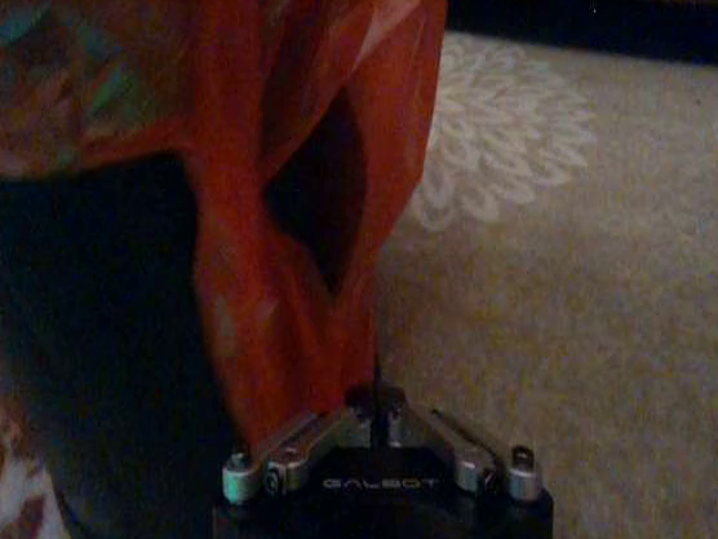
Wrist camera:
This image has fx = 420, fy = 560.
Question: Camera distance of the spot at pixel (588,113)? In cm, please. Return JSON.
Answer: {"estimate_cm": 54.5}

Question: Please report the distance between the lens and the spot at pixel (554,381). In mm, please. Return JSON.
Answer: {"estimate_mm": 306}

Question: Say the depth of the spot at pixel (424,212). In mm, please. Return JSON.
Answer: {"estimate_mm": 434}

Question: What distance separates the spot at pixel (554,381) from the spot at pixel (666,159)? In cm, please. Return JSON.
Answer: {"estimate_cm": 30.3}

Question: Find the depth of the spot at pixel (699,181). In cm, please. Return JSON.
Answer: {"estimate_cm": 44.3}

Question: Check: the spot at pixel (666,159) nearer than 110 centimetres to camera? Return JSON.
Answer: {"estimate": true}

